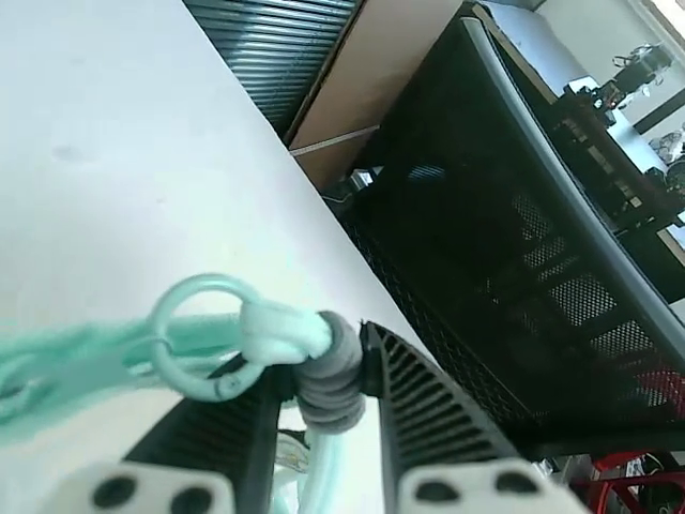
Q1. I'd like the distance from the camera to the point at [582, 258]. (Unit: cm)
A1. 40.5 centimeters

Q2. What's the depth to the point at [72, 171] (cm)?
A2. 34.5 centimeters

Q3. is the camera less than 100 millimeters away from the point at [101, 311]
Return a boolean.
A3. false

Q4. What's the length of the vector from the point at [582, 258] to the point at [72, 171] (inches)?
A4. 15.8 inches

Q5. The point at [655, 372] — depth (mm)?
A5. 420 millimeters

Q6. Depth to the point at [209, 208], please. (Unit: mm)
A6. 401 millimeters

